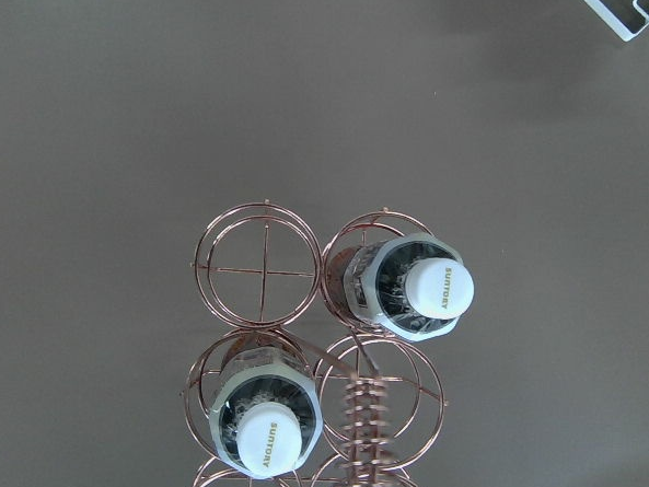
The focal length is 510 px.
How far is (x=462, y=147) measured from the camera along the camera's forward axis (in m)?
0.523

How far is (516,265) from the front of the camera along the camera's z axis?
1.727 feet

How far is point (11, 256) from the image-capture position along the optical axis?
1.698 ft

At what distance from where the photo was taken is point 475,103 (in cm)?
52.2

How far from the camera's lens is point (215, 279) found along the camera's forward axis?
52.3cm

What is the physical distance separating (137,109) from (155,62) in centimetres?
5.1

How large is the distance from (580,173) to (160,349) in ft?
1.540

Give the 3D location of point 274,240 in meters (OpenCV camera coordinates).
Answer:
(-0.052, -0.003, 0.523)

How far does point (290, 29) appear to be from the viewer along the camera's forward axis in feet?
1.695

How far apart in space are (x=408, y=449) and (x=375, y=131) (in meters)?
0.331

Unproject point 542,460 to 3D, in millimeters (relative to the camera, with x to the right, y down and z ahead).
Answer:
(228, 227, 531)

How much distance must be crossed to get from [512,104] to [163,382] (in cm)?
45.9

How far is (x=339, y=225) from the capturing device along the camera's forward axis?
0.523 metres

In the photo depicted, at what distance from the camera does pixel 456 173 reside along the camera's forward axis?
52.3 centimetres

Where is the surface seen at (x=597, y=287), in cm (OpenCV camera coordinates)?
(28.3, 4.5, 52.8)

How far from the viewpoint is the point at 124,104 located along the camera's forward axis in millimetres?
514

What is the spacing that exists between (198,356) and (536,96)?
0.438 m

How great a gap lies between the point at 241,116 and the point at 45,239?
9.26 inches
